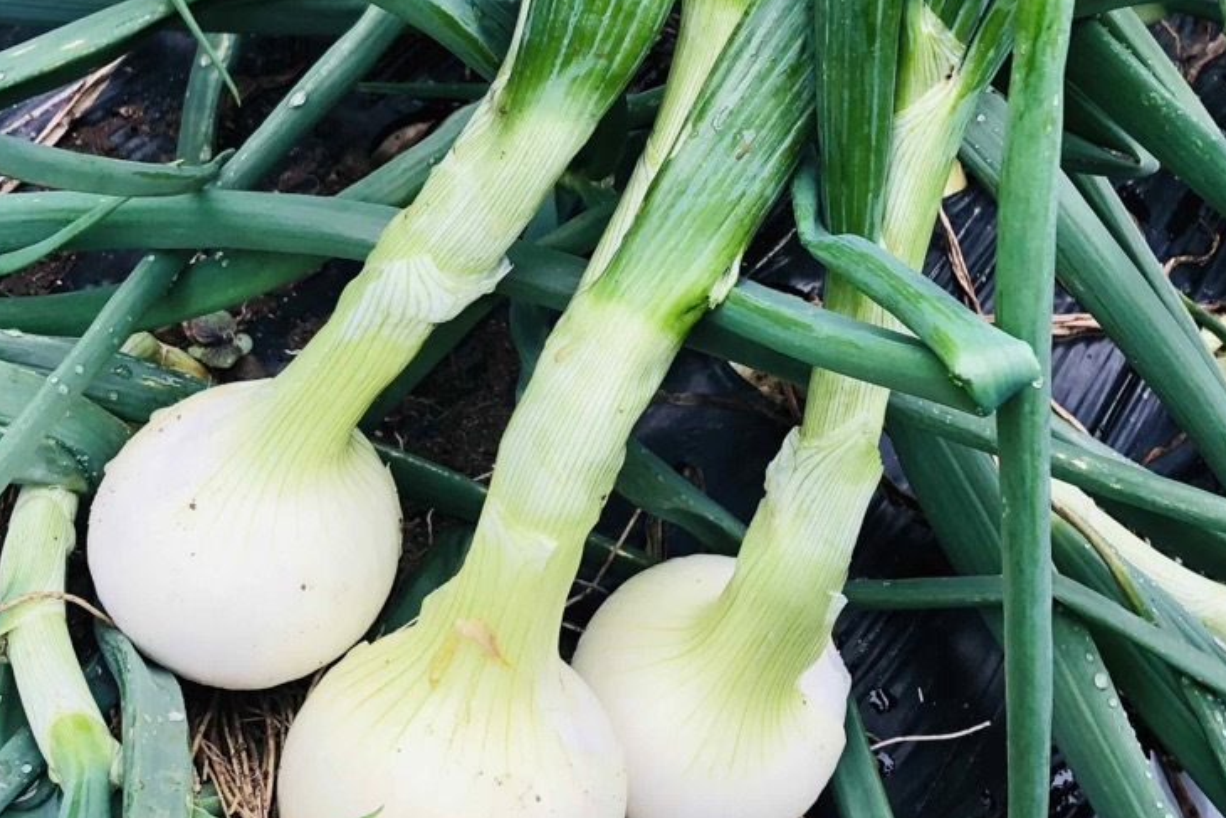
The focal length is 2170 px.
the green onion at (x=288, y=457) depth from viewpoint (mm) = 591
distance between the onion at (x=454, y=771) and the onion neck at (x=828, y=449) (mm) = 130
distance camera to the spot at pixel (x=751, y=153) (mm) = 574
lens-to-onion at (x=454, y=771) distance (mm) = 562
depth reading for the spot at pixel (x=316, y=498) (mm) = 593
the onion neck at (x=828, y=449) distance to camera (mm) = 590
